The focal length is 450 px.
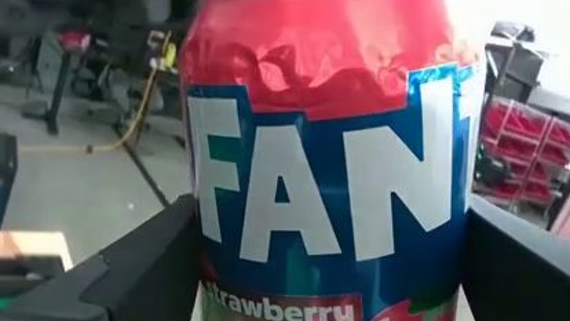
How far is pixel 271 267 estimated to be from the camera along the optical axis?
0.275 ft

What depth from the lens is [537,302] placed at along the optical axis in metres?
0.072

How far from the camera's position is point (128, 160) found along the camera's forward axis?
13.488 feet

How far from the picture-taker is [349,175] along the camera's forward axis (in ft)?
0.254

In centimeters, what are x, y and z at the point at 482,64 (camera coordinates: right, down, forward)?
(3.9, -1.9, 8.7)

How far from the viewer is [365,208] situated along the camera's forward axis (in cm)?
7.9

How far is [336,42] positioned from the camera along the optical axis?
7.3cm

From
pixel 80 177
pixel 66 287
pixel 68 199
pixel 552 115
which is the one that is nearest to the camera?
pixel 66 287

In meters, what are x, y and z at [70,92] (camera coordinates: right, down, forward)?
(-2.115, -0.670, 4.442)

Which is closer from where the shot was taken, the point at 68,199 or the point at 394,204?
the point at 394,204

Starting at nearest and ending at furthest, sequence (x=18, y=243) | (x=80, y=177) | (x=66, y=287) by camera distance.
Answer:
(x=66, y=287) → (x=18, y=243) → (x=80, y=177)

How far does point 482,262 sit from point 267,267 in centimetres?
4.3

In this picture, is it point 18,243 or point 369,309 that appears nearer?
point 369,309

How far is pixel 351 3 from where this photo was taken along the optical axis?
0.242 ft

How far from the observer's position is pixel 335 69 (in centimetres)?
7.3

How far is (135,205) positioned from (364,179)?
3347 mm

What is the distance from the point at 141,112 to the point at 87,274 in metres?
4.603

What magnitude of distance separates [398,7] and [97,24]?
0.211m

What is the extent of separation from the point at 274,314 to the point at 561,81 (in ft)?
16.612

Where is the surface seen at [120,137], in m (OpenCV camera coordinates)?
(-1.630, -0.236, 4.477)

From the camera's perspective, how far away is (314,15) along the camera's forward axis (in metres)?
0.074

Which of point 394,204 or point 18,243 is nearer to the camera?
point 394,204

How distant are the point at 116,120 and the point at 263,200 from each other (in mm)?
4882
